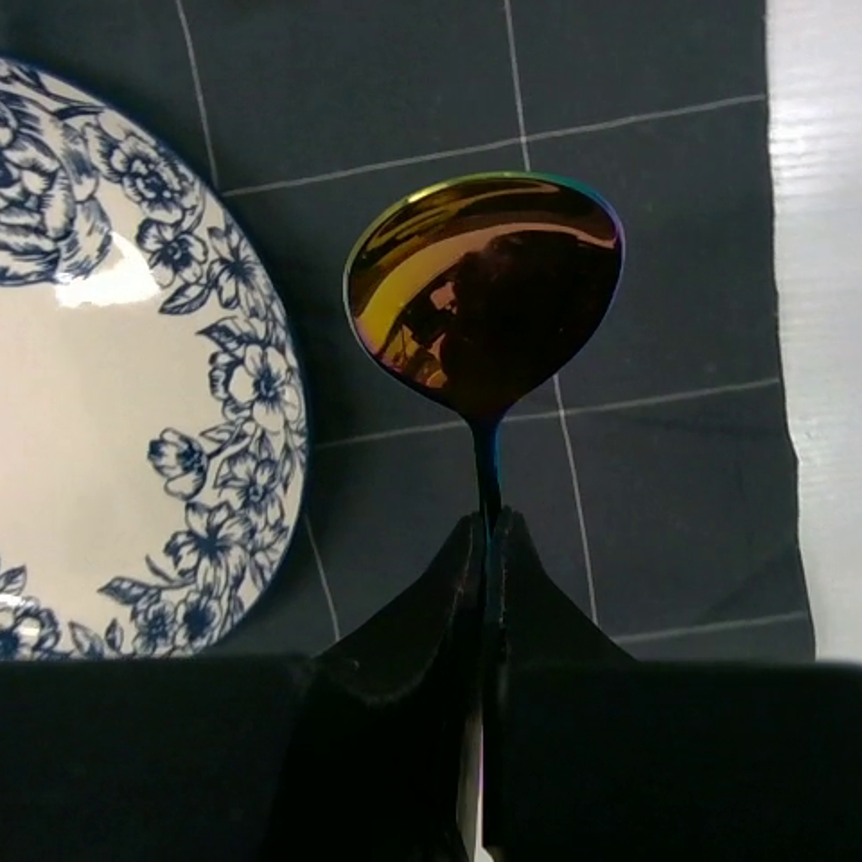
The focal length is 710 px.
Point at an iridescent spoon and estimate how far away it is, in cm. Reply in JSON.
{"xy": [482, 282], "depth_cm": 10.9}
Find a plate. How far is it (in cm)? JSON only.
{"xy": [126, 426], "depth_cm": 24.5}
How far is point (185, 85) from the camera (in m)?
0.216
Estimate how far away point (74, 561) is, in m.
0.261
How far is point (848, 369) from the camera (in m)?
0.236
